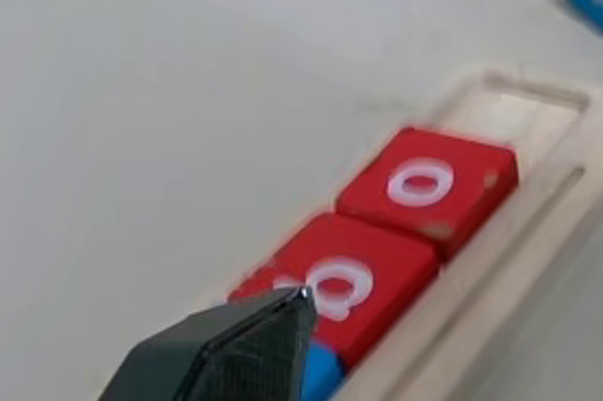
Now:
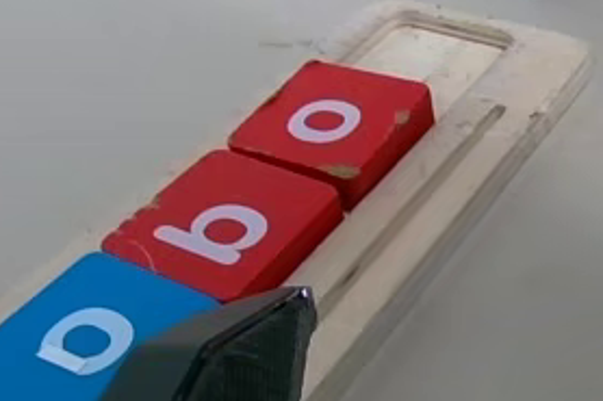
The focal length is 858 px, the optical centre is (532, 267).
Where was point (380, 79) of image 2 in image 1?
[469, 143]
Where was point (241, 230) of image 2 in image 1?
[349, 288]
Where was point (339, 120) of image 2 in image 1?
[433, 183]
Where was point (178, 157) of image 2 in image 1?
[287, 215]
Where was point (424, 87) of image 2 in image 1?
[509, 150]
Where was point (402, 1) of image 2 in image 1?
[487, 65]
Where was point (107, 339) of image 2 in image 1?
hidden
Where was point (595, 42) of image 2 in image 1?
out of view
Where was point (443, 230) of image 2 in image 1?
[530, 287]
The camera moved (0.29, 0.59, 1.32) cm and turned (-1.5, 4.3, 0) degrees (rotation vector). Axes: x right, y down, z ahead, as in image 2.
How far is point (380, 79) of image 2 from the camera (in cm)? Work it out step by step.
Match in image 1: (469, 143)
Lens distortion: small
Without the rotation = (469, 143) rotated by (1.5, -4.3, 0) degrees = (403, 119)
Shift in y = 119 − 79 = 40 px
Pixels from centre = 119 − 267 = -148 px
Depth = (focal length × move down − pixels from centre × move ahead) / shift = (858 × 0.59 − (-148) × 1.32) / 40 = (506.22 − (-195.36)) / 40 = 701.58 / 40 = 17.5 cm
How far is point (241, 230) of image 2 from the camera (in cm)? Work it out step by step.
Match in image 1: (349, 288)
Lens distortion: small
Without the rotation = (349, 288) rotated by (1.5, -4.3, 0) degrees = (281, 266)
Shift in x = 281 − 241 = 40 px
Pixels from centre = 281 − 532 = -251 px
Depth = (focal length × move right − pixels from centre × move ahead) / shift = (858 × 0.29 − (-251) × 1.32) / 40 = (248.82 − (-331.32)) / 40 = 580.14 / 40 = 14.5 cm
